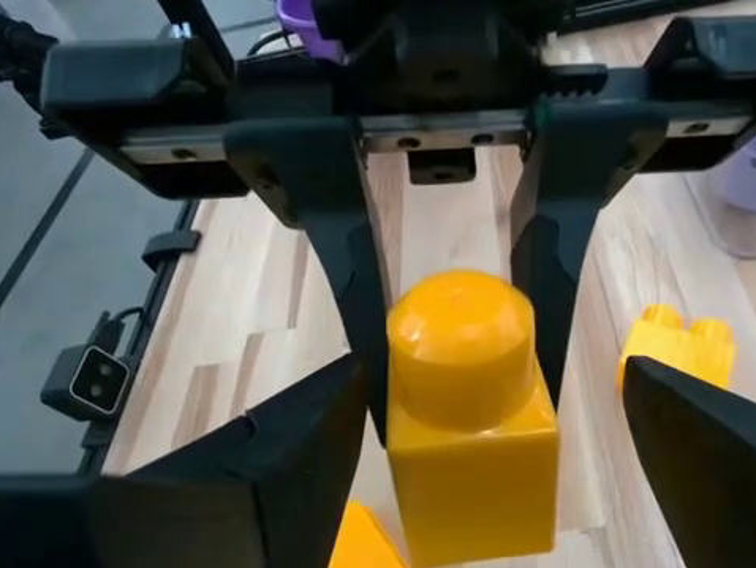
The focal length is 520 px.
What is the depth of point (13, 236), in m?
2.092
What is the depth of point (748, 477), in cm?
6.8
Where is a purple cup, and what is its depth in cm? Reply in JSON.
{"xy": [296, 24], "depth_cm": 48.1}
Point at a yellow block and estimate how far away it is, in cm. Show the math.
Position in the image: (696, 350)
Edges: (625, 346), (734, 346)
Apparent size = 734 - 625 = 109 px
True size ≈ 6.7 cm
Depth = focal length * true size / apparent size = 520 * 6.7 / 109 = 32.0 cm
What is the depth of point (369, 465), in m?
0.353
